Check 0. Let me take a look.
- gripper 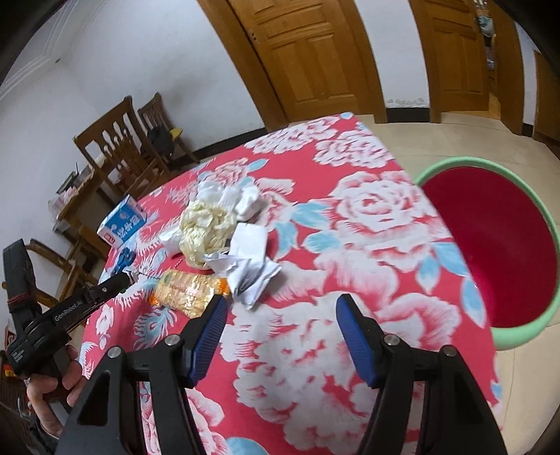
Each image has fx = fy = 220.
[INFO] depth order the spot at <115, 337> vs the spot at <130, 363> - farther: The spot at <115, 337>.
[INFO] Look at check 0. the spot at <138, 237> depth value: 35.3 centimetres.
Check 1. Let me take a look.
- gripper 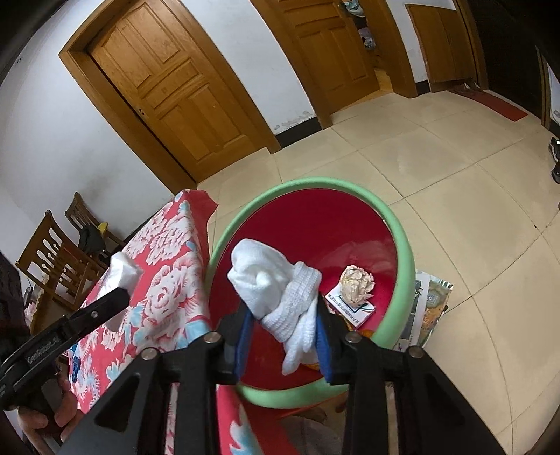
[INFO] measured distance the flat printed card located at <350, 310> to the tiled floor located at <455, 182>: 83.8 centimetres.
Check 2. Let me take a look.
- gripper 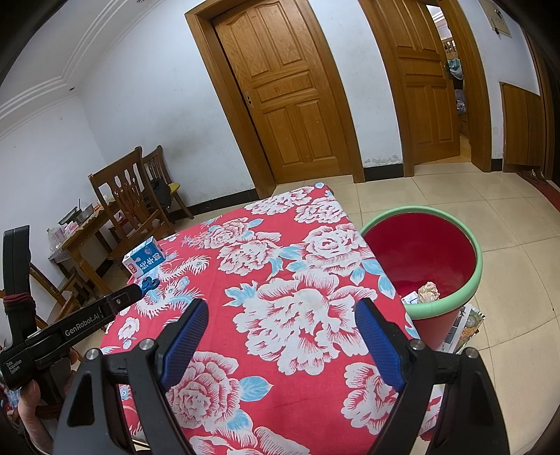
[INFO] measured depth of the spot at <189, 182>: 208.5 centimetres.
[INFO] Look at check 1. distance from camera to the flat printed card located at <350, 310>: 35.8 centimetres.
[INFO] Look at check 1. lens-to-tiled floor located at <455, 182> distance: 69.8 centimetres.
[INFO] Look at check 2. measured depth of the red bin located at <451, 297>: 19.7 centimetres.
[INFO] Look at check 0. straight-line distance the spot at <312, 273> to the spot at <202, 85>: 192.7 centimetres.
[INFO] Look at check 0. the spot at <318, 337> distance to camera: 13.8 centimetres.
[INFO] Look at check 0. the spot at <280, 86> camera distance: 150.2 centimetres.
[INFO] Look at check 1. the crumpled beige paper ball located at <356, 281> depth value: 34.7 centimetres.
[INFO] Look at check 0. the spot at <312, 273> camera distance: 17.1 centimetres.
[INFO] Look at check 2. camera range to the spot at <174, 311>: 33.5 centimetres.
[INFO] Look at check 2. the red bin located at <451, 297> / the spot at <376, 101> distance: 159.5 centimetres.
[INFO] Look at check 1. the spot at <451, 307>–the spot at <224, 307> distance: 64.4 centimetres.
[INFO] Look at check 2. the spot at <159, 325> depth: 31.5 centimetres.
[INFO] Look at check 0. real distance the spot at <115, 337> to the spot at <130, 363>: 25.1 centimetres.
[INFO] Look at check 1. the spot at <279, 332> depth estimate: 10.1 centimetres.
